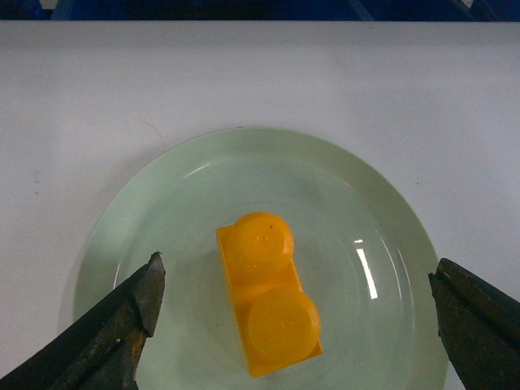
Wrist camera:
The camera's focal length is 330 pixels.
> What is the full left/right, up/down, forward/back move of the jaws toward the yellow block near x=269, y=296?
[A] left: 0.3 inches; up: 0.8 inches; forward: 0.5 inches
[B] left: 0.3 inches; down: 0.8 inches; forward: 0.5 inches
B
